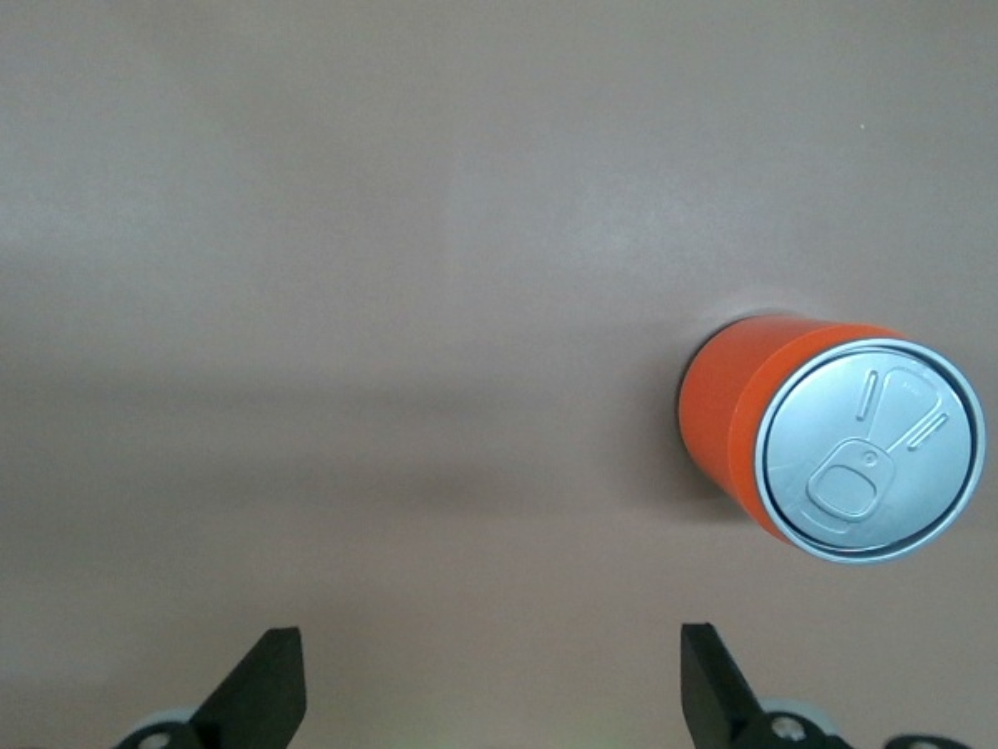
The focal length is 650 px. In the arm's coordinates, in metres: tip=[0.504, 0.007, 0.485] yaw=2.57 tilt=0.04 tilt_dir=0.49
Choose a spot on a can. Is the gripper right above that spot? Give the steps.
Can: at (842, 432)
Where the gripper would land: (529, 386)
Gap right in the picture ≈ 0.221 m
Gap up in the picture ≈ -0.009 m
Picture right, in the arm's axes = (cos(yaw), sin(yaw)) = (cos(2.57), sin(2.57)) = (-0.841, 0.541)
Picture up, in the arm's axes = (-sin(yaw), cos(yaw)) = (-0.541, -0.841)
Move = gap right × picture right + gap up × picture up = 0.221 × (-0.841, 0.541) + (-0.009) × (-0.541, -0.841) = (-0.181, 0.127) m
Goal = tip + move = (0.504, 0.007) + (-0.181, 0.127) = (0.323, 0.134) m
Distance to move = √((-0.181)² + 0.127²) = 0.221 m
Lined up (within 0.02 m)? 0.221 ≥ 0.02, so no
